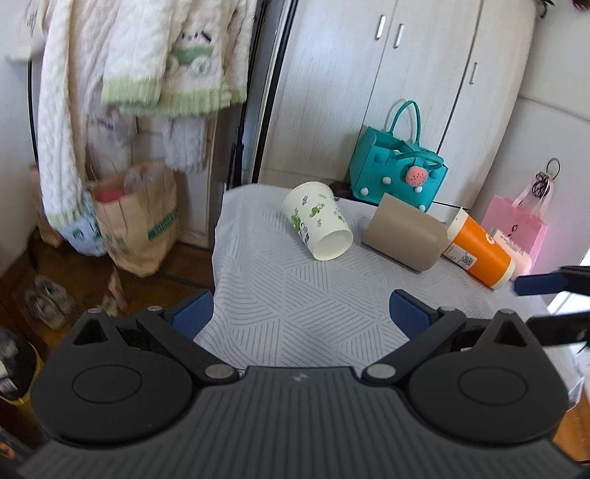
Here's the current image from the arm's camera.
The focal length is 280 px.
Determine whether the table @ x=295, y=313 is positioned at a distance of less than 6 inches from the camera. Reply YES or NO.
NO

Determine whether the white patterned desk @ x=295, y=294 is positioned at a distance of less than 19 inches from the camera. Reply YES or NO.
YES

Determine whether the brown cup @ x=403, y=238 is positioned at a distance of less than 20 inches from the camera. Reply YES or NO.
YES

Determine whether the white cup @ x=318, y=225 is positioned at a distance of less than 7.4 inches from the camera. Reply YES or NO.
NO

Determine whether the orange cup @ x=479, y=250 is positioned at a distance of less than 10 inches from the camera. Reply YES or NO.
NO

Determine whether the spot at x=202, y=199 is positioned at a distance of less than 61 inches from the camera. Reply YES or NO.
YES

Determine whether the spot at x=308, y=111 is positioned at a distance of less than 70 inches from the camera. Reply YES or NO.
YES

